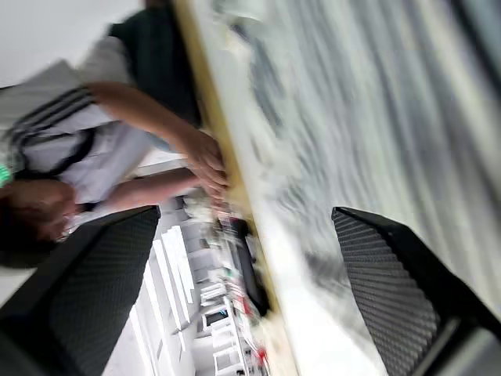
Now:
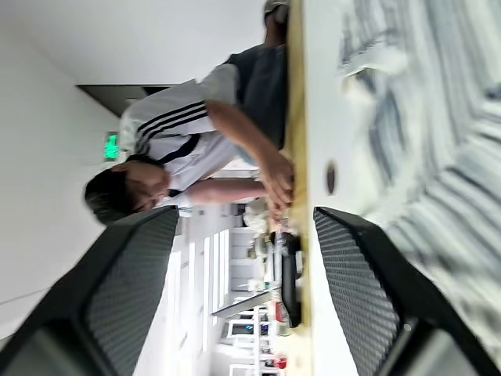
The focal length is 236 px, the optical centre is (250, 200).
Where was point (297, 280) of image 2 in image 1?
[253, 265]
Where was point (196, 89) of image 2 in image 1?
[72, 73]
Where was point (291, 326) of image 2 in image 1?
[261, 315]
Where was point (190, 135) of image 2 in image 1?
[81, 132]
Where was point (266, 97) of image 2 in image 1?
[165, 68]
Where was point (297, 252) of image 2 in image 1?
[247, 237]
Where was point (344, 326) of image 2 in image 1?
on the gripper
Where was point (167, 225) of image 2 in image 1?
on the gripper
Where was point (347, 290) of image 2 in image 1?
on the gripper
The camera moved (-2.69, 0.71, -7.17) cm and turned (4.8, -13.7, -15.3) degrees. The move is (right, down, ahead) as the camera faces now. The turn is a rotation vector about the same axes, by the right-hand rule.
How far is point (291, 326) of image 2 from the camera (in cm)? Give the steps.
Same point in image 1: (261, 315)
Lens distortion: small
Corrected for the turn = (261, 315) rotated by (-4.8, 13.7, 15.3) degrees = (284, 350)
Disparity in y = 350 - 326 = 24 px
Pixels from centre = 350 - 200 = 150 px
Depth = (focal length * move down - pixels from centre * move ahead) / disparity = (236 * 0.71 - 150 * (-7.17)) / 24 = (167.56 - (-1075.5)) / 24 = 1243.06 / 24 = 51.8 cm
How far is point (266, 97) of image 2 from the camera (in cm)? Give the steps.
Same point in image 1: (165, 68)
Lens distortion: small
Corrected for the turn = (165, 68) rotated by (-4.8, 13.7, 15.3) degrees = (258, 88)
Disparity in y = 88 - 97 = -9 px, too small to triangulate
Depth by eye: about 74.7 cm
